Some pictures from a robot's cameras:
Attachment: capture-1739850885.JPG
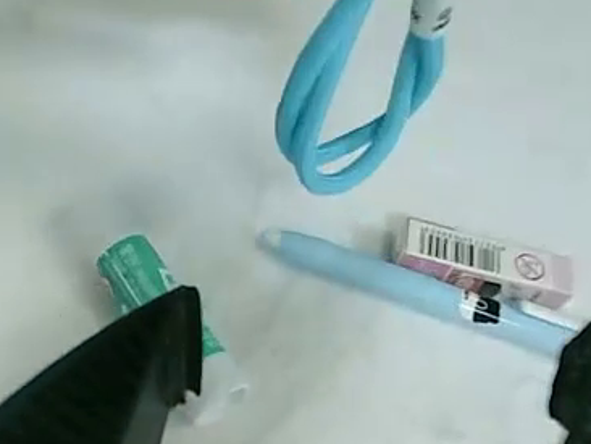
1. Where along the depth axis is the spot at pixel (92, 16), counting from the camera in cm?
32.1
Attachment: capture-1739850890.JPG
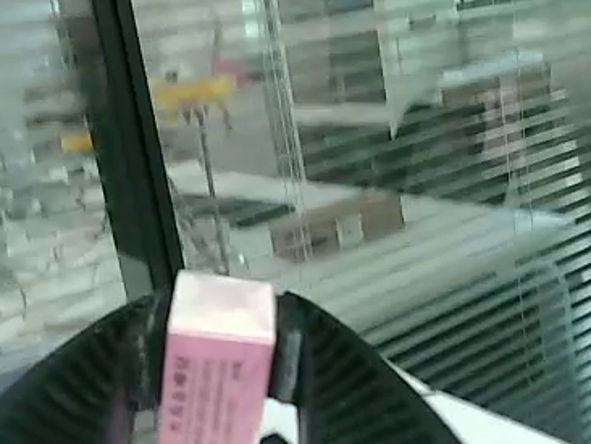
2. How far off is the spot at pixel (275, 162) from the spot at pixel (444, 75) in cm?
22.6
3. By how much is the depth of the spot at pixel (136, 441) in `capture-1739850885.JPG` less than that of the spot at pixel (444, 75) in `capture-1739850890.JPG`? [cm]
68.9
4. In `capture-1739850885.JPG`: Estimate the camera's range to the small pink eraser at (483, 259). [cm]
26.3
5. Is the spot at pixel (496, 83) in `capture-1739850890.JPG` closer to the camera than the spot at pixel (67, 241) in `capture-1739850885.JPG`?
no
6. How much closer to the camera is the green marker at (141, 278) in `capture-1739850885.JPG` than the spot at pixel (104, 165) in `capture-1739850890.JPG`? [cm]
38.0
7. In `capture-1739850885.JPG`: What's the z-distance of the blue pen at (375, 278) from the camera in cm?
25.7
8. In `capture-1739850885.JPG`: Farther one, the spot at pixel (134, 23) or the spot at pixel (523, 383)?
spot at pixel (134, 23)
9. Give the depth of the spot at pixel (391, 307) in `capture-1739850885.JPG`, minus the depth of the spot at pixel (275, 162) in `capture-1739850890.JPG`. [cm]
-44.1
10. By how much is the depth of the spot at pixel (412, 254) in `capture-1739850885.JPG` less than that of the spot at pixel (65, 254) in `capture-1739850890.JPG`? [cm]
35.4
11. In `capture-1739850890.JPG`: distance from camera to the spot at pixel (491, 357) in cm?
90.0
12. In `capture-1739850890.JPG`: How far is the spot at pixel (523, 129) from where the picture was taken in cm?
86.5
